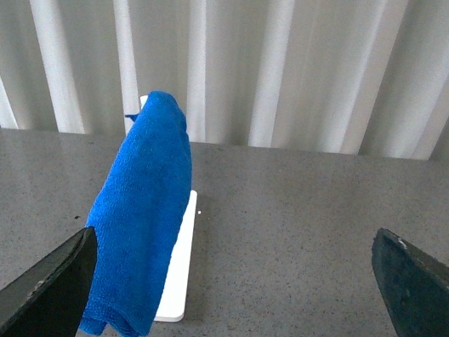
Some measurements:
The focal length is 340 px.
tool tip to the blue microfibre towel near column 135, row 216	17 cm
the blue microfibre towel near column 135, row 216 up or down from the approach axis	down
